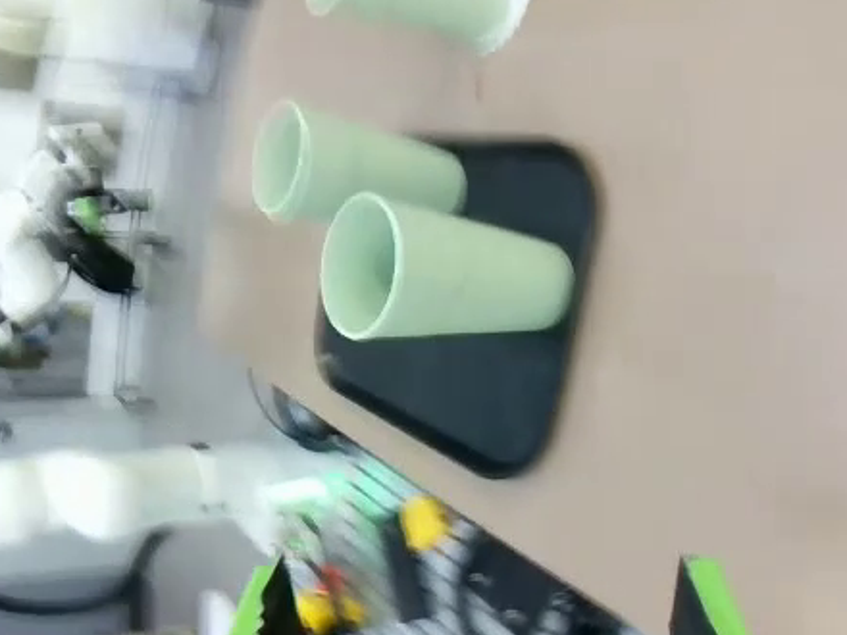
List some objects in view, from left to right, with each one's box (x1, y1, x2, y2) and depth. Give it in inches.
light green cup: [252, 102, 466, 223], 18.4 in
black tray: [316, 139, 597, 479], 22.1 in
light green cup: [320, 194, 574, 341], 18.3 in
yellow tool: [400, 495, 450, 550], 32.5 in

